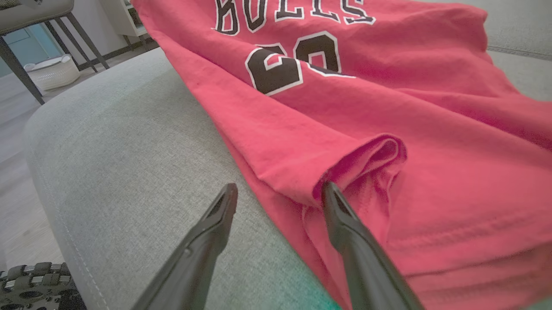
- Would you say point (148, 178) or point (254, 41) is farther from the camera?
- Point (254, 41), it's more distant.
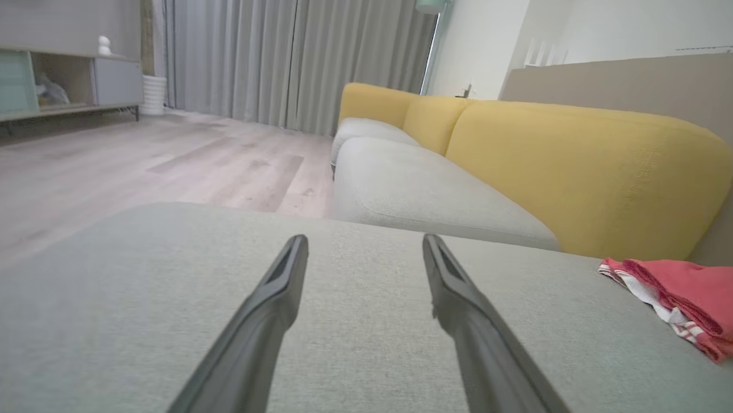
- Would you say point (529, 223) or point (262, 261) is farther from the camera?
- Point (529, 223), it's more distant.
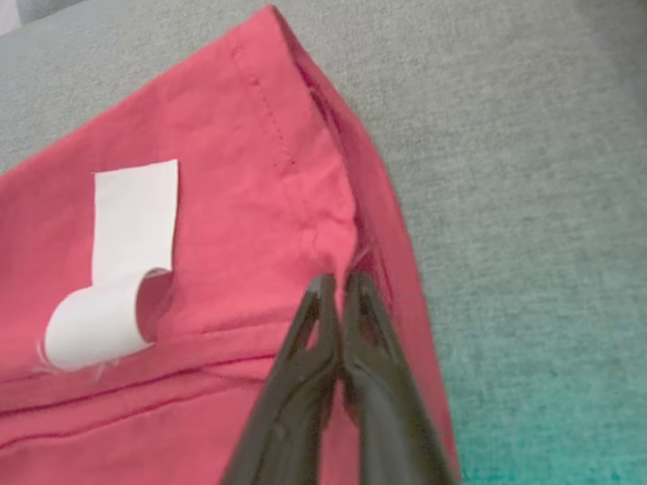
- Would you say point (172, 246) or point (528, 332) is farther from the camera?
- Point (172, 246), it's more distant.
